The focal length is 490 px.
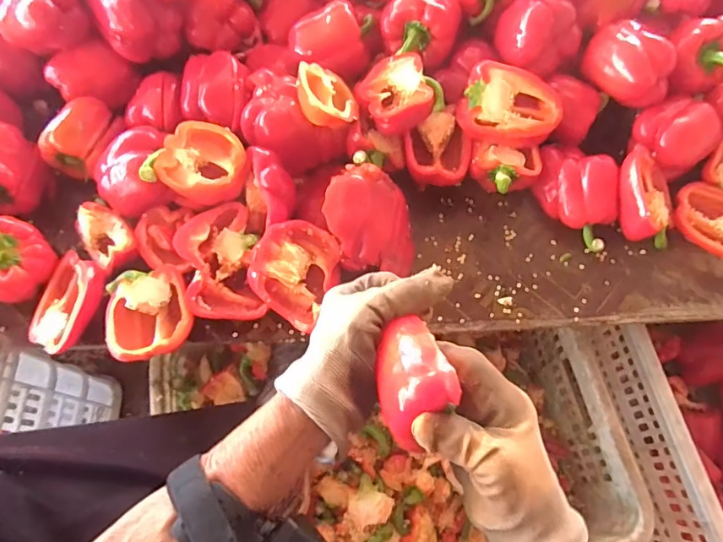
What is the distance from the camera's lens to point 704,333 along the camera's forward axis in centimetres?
75.8

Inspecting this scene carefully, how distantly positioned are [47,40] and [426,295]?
1.782 ft

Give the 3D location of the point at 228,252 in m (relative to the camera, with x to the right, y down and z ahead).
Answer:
(-0.140, -0.020, 0.542)

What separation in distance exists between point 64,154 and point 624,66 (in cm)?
64.5

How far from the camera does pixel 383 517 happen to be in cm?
57.1

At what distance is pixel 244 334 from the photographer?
0.553 meters

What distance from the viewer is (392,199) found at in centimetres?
54.3

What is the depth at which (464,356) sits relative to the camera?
12.33 inches

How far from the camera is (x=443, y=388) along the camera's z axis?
29.6cm

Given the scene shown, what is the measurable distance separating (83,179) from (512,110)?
20.38 inches

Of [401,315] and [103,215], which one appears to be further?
[103,215]

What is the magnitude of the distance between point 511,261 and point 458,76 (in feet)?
0.771

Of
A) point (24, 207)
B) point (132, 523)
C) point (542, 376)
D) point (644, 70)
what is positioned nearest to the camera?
point (132, 523)

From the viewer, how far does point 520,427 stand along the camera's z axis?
29.3 cm

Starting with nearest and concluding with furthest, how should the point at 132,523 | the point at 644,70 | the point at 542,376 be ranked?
1. the point at 132,523
2. the point at 644,70
3. the point at 542,376

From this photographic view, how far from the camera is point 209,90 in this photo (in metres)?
0.589

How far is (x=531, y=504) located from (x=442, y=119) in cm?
43.5

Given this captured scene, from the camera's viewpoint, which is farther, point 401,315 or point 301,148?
point 301,148

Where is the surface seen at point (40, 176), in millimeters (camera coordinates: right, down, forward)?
(-365, -108, 602)

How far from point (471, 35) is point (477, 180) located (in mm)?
196

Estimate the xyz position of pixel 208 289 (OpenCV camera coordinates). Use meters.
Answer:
(-0.159, 0.019, 0.534)

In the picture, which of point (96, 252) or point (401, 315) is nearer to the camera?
point (401, 315)

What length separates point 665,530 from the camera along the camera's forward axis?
1.988 ft
